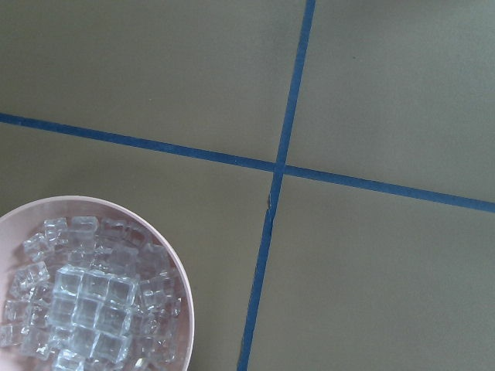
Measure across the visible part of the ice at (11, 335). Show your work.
Physical size ~ 1.9 cm
Opposite edges: (11, 324), (11, 345)
Size in pixels = 345 - 324 = 21 px
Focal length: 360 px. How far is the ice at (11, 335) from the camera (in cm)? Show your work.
Distance = focal length * physical size / size in pixels = 360 * 1.9 / 21 = 32.6 cm
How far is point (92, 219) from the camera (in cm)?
33.7
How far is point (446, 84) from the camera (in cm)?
38.7
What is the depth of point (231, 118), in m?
0.39
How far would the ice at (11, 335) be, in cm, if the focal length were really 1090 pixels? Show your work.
Distance = focal length * physical size / size in pixels = 1090 * 1.9 / 21 = 98.6 cm
